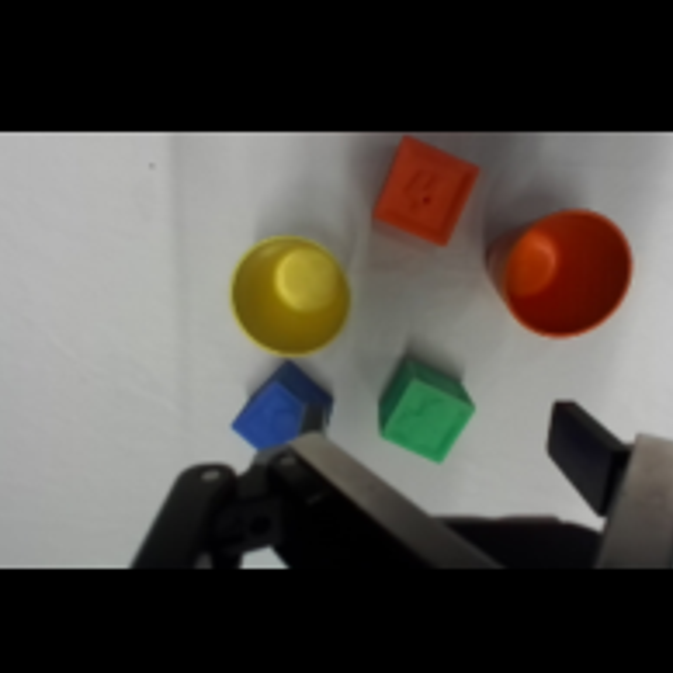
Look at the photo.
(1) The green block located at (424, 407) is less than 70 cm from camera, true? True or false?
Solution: True.
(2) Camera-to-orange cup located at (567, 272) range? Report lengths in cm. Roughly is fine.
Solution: 32
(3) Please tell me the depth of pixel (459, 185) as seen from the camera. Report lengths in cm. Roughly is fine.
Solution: 28
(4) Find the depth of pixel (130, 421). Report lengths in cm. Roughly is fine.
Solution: 39
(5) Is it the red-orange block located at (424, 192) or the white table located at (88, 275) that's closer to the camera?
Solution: red-orange block
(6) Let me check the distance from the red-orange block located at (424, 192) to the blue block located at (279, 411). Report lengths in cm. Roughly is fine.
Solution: 19
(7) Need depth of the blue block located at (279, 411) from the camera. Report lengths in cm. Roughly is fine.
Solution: 33
